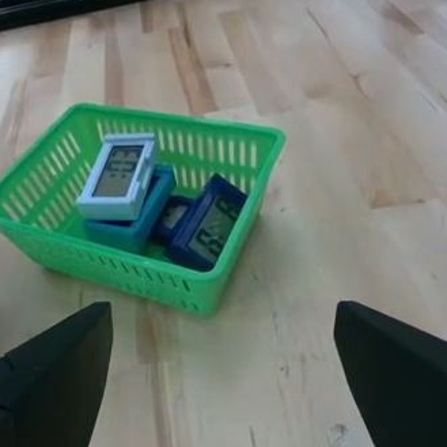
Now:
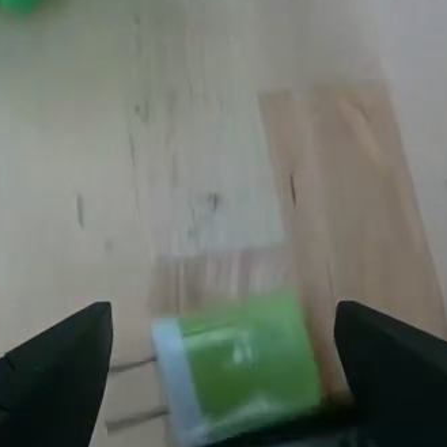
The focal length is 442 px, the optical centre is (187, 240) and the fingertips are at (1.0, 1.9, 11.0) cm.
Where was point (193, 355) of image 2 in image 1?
out of view
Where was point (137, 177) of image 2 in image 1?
[287, 414]
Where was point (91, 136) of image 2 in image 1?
[255, 388]
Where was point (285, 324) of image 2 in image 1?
out of view
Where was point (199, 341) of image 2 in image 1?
out of view
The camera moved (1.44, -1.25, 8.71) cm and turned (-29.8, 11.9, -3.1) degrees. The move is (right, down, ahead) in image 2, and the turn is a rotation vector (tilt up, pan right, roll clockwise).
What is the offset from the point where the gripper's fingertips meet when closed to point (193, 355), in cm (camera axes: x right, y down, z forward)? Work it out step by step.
Same point in image 1: out of view, so can't triangulate
Depth by eye ≈ 9.4 cm
Right of the camera = (x - centre x) * depth / focal length = (193 - 187) * 9.4 / 442 = 0.1 cm
Down from the camera = (y - centre y) * depth / focal length = (355 - 240) * 9.4 / 442 = 2.4 cm
From the fingertips = (right, down, depth) - fingertips = (0.1, 2.4, 9.4) - (1.0, 1.9, 11.0) = (-0.9, 0.5, -1.6) cm
Is that point where the fingertips would close? yes
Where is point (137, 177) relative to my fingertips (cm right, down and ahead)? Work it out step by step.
Same point in image 1: (287, 414)
Lens distortion: small
With the camera's turn undone = (287, 414) rotated by (29.8, -11.9, 3.1) degrees = (186, 176)
Shift in x = 186 - 137 = 49 px
Pixels from centre = 186 - 187 = -1 px
Depth = (focal length * move right - pixels from centre * move ahead) / shift = (442 * 1.44 - (-1) * 8.71) / 49 = (636.48 - (-8.71)) / 49 = 645.19 / 49 = 13.2 cm
Right of the camera = (x - centre x) * depth / focal length = (137 - 187) * 13.2 / 442 = -1.5 cm
Down from the camera = (y - centre y) * depth / focal length = (177 - 240) * 13.2 / 442 = -1.9 cm
From the fingertips = (right, down, depth) - fingertips = (-1.5, -1.9, 13.2) - (1.0, 1.9, 11.0) = (-2.5, -3.8, 2.2) cm
Is that point where the fingertips would close? no
